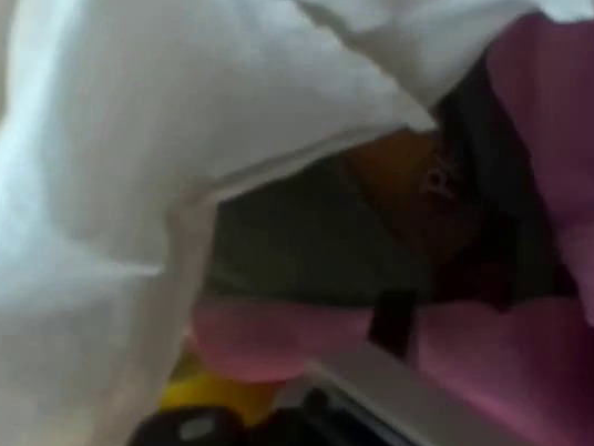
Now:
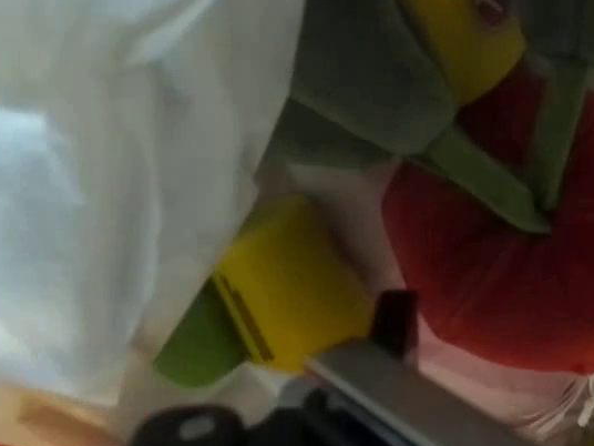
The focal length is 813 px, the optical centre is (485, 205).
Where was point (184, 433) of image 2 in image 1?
on the gripper
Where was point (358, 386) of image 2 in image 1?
on the gripper
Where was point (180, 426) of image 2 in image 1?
on the gripper
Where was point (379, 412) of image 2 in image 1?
on the gripper
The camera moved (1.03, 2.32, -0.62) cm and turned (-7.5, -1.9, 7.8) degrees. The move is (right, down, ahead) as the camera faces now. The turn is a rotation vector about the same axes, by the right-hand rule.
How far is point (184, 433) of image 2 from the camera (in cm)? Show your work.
Same point in image 1: it moves with the camera, so can't triangulate
Depth by eye ≈ 10.0 cm
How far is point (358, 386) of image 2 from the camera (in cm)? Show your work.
Same point in image 1: it moves with the camera, so can't triangulate
Depth by eye ≈ 11.4 cm
